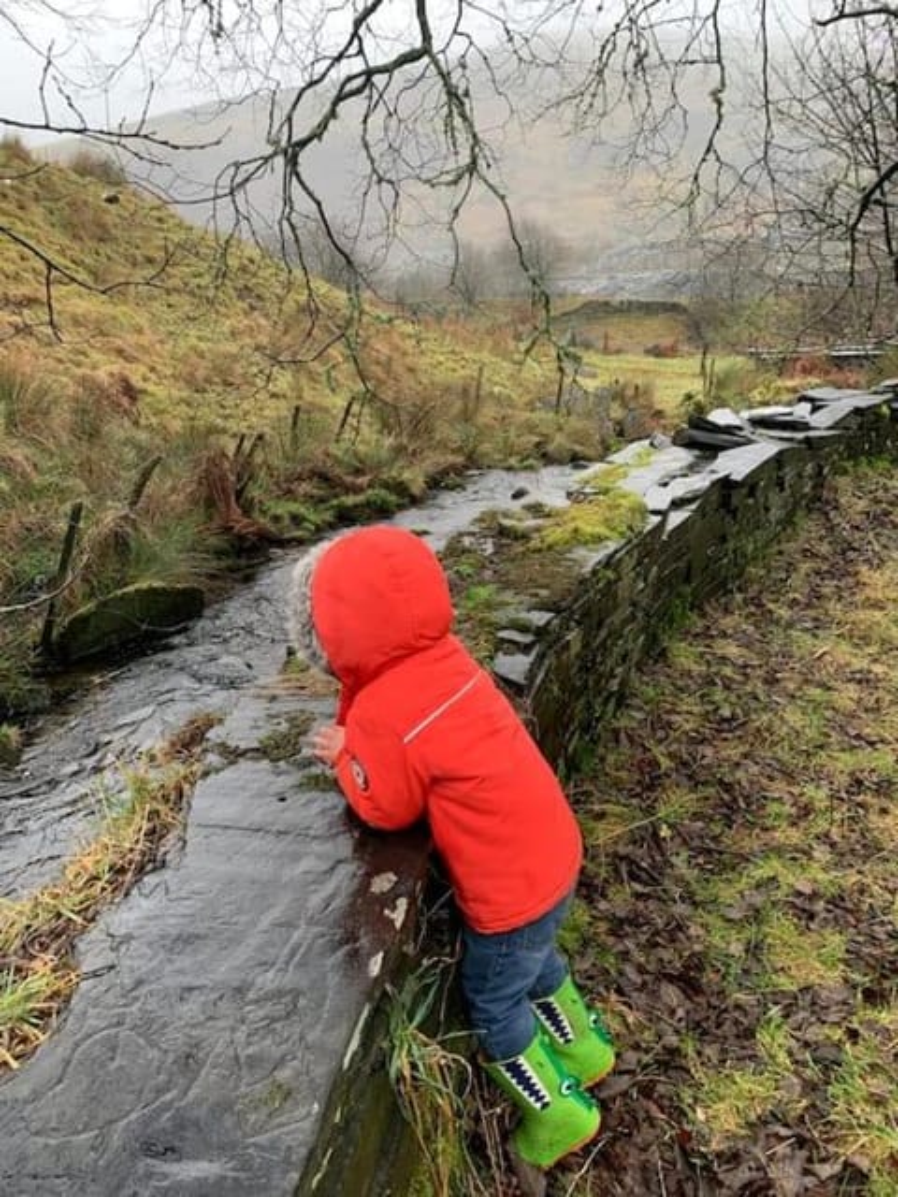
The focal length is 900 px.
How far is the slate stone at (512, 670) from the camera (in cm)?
310.4
